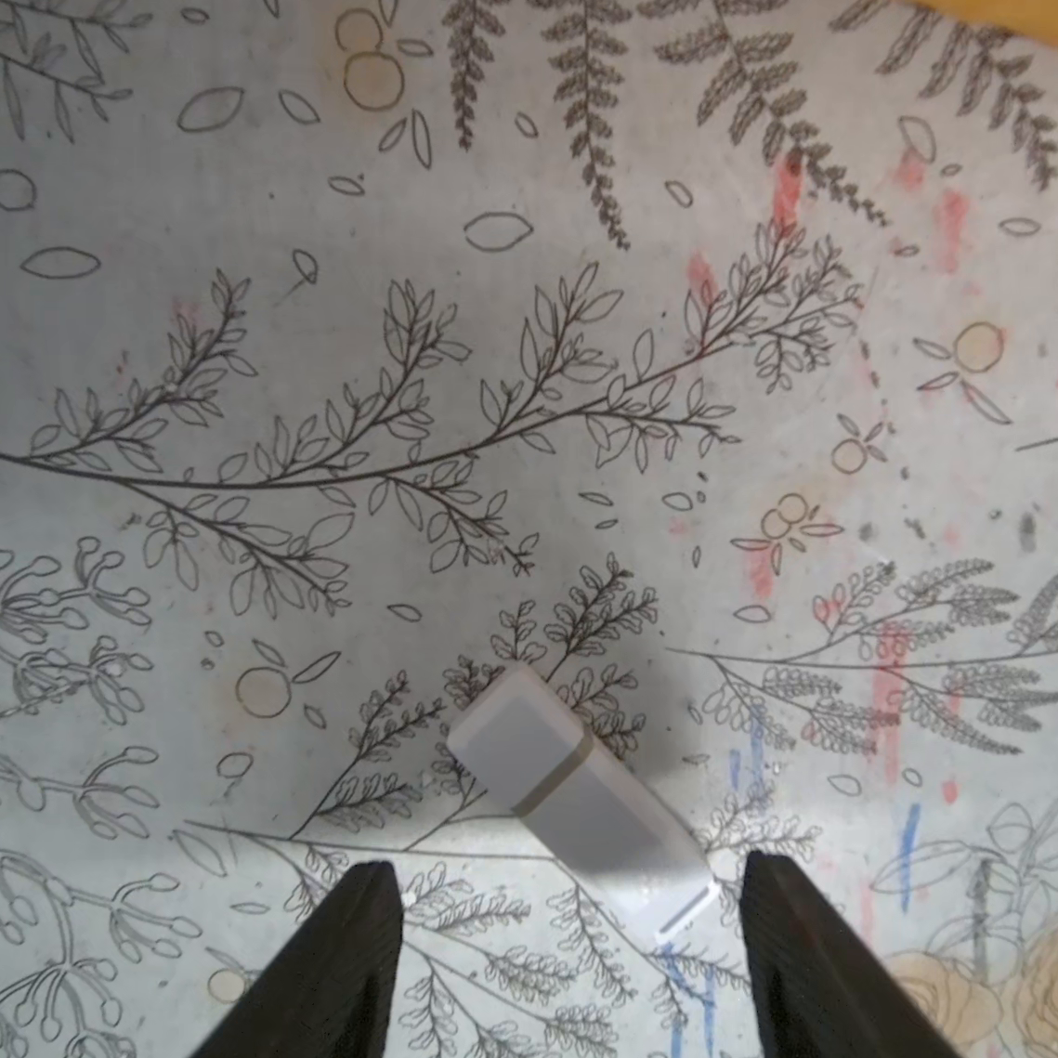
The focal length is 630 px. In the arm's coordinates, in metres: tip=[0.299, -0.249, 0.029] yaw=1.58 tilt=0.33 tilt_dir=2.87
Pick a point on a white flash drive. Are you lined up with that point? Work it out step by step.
White flash drive: at (534, 755)
Spot straight below the gripper: (549, 826)
Gap right in the picture ≈ -0.003 m
Gap up in the picture ≈ 0.014 m
Picture right, in the arm's axes = (cos(yaw), sin(yaw)) = (cos(1.58), sin(1.58)) = (-0.009, 1.000)
Picture up, in the arm's axes = (-sin(yaw), cos(yaw)) = (-1.000, -0.009)
Move = gap right × picture right + gap up × picture up = -0.003 × (-0.009, 1.000) + 0.014 × (-1.000, -0.009) = (-0.014, -0.003) m
New position = tip + move = (0.299, -0.249) + (-0.014, -0.003) = (0.285, -0.252) m
Distance to move = √((-0.014)² + (-0.003)²) = 0.014 m
Lined up (within 0.02 m)? 0.014 < 0.02, so yes
